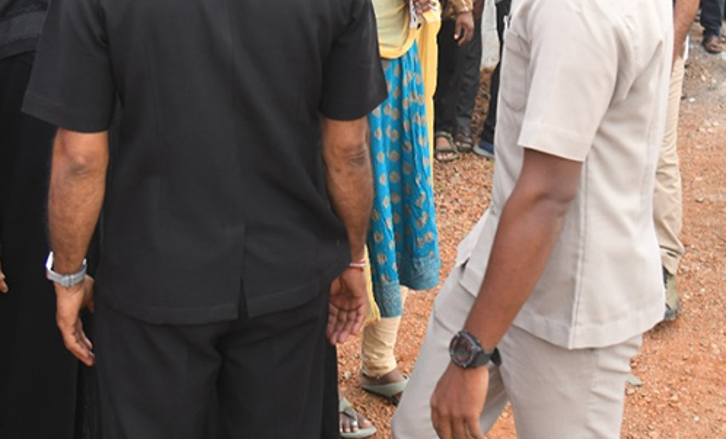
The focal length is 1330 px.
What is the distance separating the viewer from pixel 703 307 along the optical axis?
6.01 meters

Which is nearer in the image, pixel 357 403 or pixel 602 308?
pixel 602 308

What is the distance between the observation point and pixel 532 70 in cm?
286

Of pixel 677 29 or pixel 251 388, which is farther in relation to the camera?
pixel 677 29

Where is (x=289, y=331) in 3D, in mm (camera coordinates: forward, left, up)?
(3053, 168, -254)

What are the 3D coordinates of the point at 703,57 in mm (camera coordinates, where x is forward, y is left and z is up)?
(10366, -2652, 1264)

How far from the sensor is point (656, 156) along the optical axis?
3022mm

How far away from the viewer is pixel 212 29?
2.76 m

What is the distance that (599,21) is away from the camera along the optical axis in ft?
9.15

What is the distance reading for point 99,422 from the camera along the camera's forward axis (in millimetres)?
3674

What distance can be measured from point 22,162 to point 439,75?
4.56 metres

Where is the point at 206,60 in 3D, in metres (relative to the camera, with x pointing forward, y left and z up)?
(2.78, 0.33, 0.33)

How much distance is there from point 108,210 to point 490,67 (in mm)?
6847

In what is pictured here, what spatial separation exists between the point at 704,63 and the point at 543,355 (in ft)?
24.8

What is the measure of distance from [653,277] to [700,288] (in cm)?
318

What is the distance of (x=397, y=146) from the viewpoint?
4.42 meters

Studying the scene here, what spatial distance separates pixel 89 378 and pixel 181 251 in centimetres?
95

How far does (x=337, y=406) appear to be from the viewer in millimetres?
4454

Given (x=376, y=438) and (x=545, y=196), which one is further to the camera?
(x=376, y=438)

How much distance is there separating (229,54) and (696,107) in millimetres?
6843

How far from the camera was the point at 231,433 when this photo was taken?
122 inches
